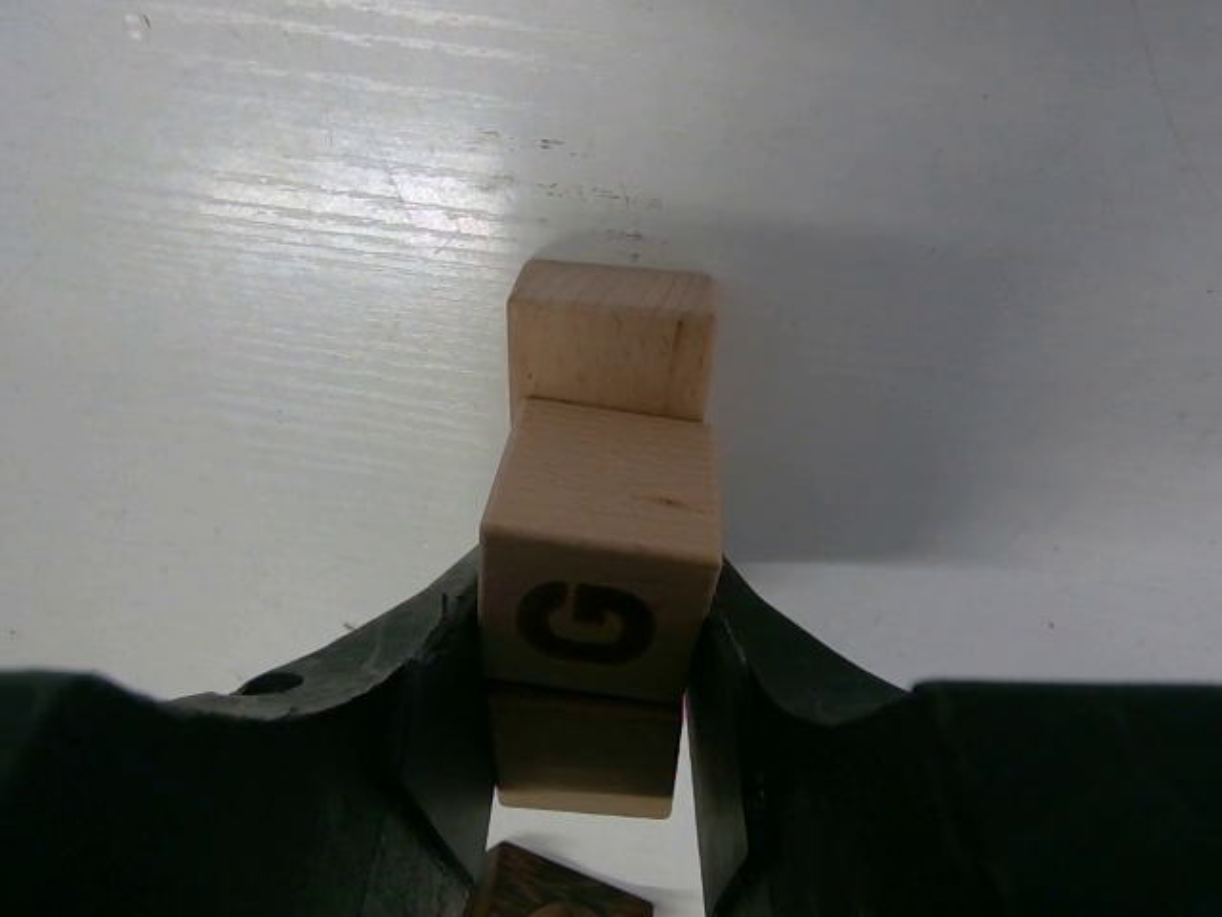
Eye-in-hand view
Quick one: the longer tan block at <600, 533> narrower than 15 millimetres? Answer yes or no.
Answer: No.
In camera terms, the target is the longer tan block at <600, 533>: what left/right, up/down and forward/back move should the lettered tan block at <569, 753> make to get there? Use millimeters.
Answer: 5 right, then 35 up, then 20 back
